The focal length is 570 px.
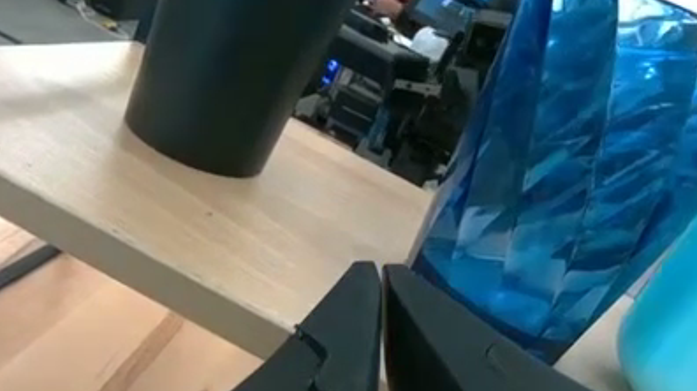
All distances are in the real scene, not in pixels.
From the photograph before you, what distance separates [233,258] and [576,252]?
0.356 ft

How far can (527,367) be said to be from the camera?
66 mm

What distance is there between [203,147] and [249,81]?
0.103 ft

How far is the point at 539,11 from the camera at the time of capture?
0.168 metres

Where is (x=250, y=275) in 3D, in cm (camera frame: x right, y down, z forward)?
(-3.1, 2.5, 18.0)

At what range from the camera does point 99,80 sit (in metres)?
0.250

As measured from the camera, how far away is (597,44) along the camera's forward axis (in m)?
0.162

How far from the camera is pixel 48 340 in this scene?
0.252m

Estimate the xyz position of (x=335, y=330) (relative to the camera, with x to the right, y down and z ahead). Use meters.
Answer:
(-0.002, 0.018, 0.076)

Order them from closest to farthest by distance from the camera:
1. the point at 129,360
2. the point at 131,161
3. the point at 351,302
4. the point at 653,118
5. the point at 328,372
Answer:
the point at 328,372
the point at 351,302
the point at 653,118
the point at 131,161
the point at 129,360

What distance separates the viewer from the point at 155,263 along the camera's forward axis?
163 millimetres

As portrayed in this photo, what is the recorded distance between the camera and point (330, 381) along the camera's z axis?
0.063m

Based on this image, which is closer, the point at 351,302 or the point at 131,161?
the point at 351,302

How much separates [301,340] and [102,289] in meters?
0.252

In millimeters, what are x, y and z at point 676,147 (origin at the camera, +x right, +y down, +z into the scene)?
(94, -14, 166)

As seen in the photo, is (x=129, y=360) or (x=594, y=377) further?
(x=129, y=360)

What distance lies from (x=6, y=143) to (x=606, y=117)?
181 mm

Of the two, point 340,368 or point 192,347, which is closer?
point 340,368

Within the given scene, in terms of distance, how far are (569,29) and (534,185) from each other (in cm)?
4.7

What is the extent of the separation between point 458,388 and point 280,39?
167 millimetres

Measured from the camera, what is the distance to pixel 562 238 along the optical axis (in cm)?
18.1

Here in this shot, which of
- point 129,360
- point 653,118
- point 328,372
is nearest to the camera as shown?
point 328,372

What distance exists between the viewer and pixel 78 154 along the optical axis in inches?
7.45
